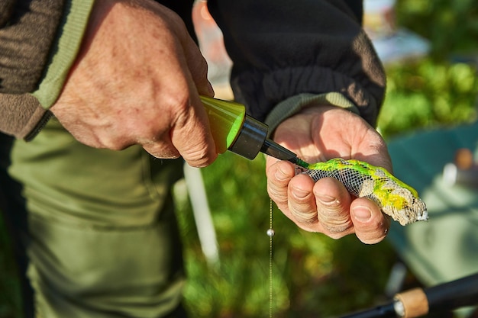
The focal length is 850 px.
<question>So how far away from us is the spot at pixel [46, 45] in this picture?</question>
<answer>Roughly 0.553 m from the viewpoint.</answer>
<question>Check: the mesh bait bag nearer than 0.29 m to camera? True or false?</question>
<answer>False</answer>
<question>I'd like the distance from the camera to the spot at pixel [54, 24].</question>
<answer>It's 0.553 m away.</answer>
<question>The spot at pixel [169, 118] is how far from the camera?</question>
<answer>It's roughly 0.574 m from the lens.</answer>
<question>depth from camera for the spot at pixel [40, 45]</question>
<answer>Looks like 0.552 m.</answer>
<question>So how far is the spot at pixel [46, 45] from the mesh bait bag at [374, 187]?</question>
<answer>Just about 0.255 m.</answer>
